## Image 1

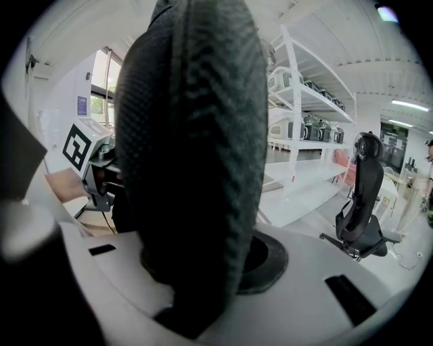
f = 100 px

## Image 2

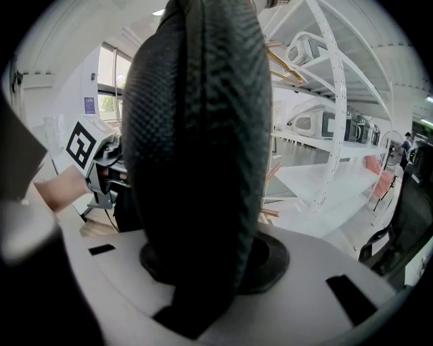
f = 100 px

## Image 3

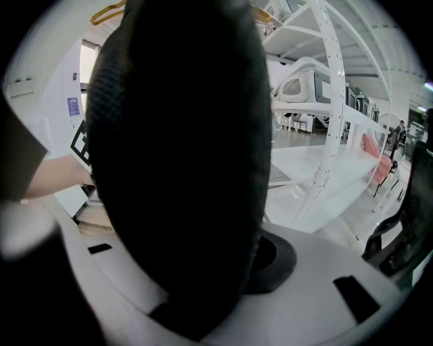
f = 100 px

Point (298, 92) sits 12.9 inches from the camera.
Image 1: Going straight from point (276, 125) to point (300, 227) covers 47.1 inches.
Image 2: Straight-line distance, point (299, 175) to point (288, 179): 6.2 inches.
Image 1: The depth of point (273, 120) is 33.7 inches.
